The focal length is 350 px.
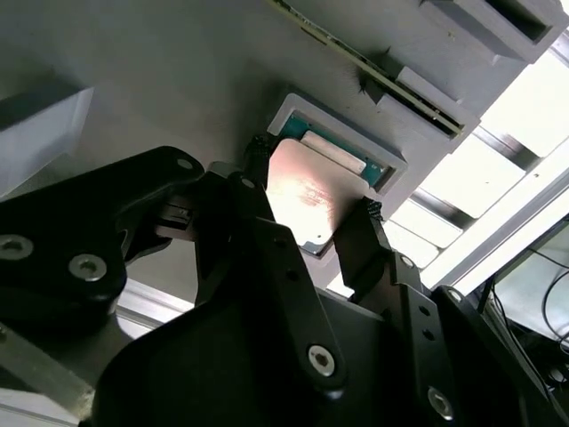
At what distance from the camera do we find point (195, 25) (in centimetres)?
12.7

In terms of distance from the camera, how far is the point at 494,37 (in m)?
0.111

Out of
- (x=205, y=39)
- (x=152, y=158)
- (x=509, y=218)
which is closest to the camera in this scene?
(x=152, y=158)

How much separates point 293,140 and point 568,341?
1.698 metres

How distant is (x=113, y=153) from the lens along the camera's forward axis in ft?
0.508

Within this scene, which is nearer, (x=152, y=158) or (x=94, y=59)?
(x=152, y=158)

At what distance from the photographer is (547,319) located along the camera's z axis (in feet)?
4.133

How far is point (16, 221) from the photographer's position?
2.67 inches

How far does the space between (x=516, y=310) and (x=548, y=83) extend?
53.95 inches

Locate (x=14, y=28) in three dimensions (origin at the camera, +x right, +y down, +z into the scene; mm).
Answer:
(-99, -67, 129)

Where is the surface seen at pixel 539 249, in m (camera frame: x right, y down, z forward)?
(0.792, 0.116, 1.078)

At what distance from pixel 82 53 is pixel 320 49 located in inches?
3.56

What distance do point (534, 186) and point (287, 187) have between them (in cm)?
12.3

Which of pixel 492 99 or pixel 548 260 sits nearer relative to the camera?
pixel 492 99

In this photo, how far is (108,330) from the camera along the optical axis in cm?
6.5

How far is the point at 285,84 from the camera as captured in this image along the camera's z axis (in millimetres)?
138

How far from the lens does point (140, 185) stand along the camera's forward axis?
0.091 metres

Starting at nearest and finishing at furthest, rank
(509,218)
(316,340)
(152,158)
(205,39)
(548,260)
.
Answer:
(316,340)
(152,158)
(205,39)
(509,218)
(548,260)

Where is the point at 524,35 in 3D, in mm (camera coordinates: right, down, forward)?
(74, -54, 107)

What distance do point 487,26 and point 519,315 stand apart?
145.5 cm

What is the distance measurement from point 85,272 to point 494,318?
1.234 metres

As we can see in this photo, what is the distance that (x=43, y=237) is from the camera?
0.067m

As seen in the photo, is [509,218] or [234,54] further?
[509,218]
